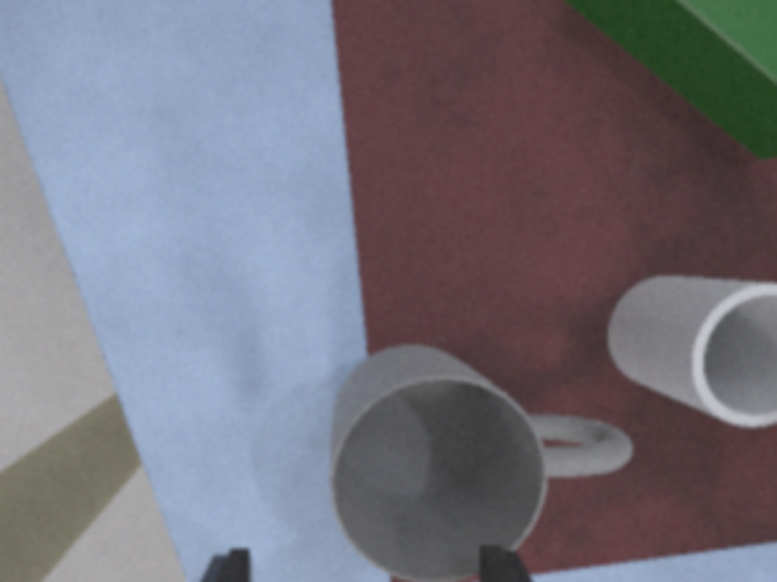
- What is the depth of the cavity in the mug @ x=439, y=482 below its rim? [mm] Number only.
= 56
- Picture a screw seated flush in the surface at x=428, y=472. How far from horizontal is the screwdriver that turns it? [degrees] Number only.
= 90
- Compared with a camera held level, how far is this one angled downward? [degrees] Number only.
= 82
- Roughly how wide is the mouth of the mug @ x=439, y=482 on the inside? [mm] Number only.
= 68
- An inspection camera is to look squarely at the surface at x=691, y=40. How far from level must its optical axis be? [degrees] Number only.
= 0
